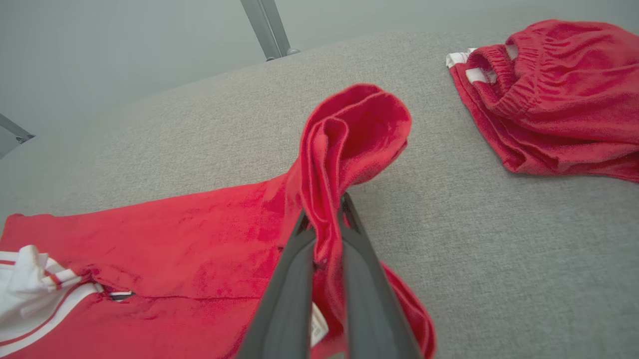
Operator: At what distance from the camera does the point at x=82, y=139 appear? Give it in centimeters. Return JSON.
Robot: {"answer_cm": 35.3}
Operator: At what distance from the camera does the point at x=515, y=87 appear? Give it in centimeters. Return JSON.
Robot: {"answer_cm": 15.3}
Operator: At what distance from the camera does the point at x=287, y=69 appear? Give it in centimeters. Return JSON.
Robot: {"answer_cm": 32.1}
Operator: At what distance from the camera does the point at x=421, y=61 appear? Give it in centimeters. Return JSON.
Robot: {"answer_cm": 26.5}
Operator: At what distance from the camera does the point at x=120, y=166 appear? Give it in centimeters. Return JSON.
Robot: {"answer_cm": 28.4}
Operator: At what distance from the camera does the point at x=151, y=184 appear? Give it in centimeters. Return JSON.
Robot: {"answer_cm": 25.0}
